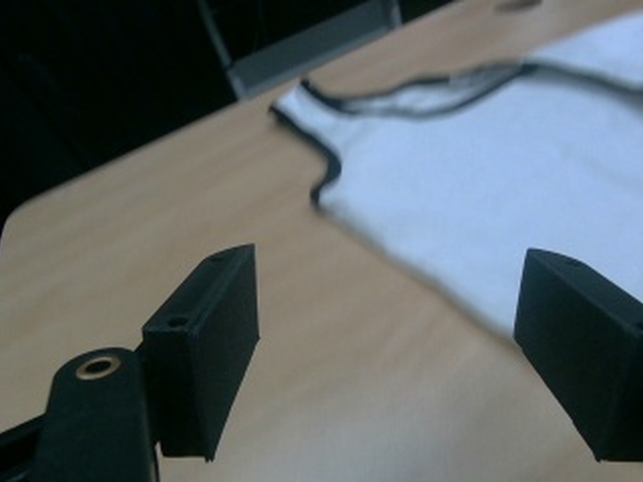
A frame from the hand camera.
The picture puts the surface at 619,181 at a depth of 22 centimetres.
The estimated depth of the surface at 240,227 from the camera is 30 centimetres.
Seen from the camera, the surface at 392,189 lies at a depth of 28 centimetres.
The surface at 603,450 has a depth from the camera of 7 centimetres.
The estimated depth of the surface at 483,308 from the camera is 19 centimetres.
